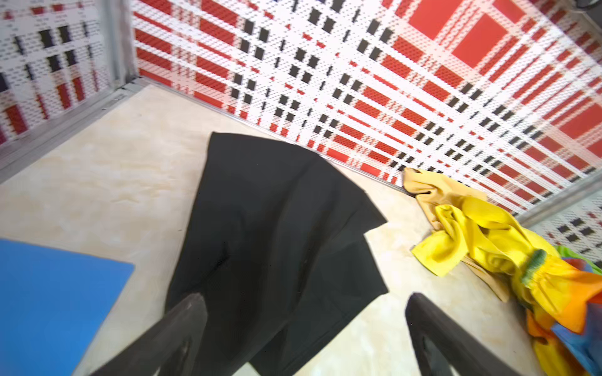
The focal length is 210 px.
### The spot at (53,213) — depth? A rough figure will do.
I'd estimate 9 inches.

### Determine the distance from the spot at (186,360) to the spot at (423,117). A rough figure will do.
Close to 24 inches.

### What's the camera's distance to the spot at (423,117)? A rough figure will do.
The spot at (423,117) sits about 21 inches away.

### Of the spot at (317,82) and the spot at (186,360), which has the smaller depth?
the spot at (186,360)

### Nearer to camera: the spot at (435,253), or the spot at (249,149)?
The spot at (249,149), I think.

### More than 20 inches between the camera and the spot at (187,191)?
no

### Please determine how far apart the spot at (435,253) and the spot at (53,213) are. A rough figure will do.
25 inches or so.

